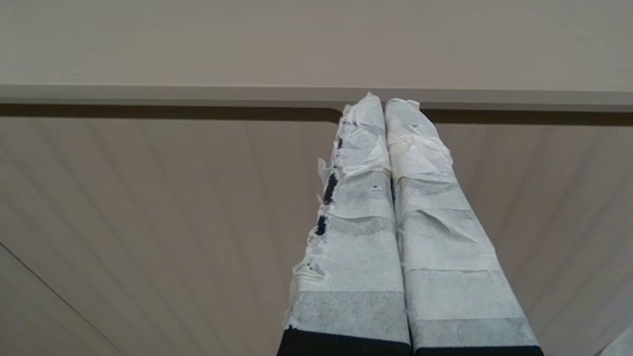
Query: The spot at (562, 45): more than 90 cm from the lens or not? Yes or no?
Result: no
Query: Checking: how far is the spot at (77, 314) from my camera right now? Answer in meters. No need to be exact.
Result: 0.77
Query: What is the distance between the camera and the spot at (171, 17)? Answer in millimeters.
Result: 421
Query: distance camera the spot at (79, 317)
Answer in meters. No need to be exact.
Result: 0.78
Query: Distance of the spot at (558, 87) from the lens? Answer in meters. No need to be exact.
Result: 0.35
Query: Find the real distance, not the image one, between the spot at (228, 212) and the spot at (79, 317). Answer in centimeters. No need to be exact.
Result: 43
